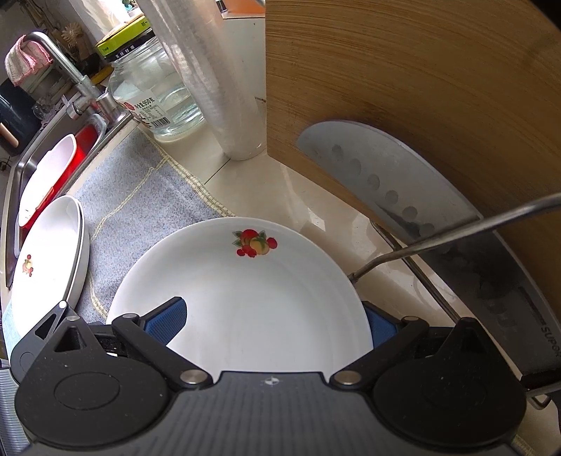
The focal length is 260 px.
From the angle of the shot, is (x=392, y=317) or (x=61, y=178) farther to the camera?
(x=61, y=178)

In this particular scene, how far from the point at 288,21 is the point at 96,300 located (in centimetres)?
26.2

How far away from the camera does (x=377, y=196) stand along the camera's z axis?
10.6 cm

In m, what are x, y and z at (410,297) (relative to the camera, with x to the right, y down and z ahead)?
(0.090, 0.037, 0.150)

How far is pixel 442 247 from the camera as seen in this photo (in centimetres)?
8.9

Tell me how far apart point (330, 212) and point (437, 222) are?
111 mm

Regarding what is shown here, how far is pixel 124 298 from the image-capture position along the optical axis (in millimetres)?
171

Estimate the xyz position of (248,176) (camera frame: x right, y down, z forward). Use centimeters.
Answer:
(-2.0, -5.7, 22.6)

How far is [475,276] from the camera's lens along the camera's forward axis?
0.081 metres

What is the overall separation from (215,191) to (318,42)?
166mm

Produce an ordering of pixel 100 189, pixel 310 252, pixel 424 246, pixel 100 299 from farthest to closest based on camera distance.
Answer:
pixel 100 189 → pixel 100 299 → pixel 310 252 → pixel 424 246

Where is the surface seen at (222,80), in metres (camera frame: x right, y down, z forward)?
(-0.035, -0.116, 0.161)

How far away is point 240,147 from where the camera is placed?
0.730 feet

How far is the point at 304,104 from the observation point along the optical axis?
109 millimetres

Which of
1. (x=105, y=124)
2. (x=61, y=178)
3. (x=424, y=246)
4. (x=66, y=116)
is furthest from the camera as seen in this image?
(x=66, y=116)

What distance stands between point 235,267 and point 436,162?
142mm

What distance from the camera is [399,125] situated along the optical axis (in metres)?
0.080

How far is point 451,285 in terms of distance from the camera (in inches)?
3.90

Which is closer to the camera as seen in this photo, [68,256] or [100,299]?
[100,299]

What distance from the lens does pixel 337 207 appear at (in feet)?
0.628

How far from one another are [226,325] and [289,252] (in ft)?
0.219

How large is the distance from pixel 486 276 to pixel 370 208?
0.063 m

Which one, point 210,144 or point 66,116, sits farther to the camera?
point 66,116
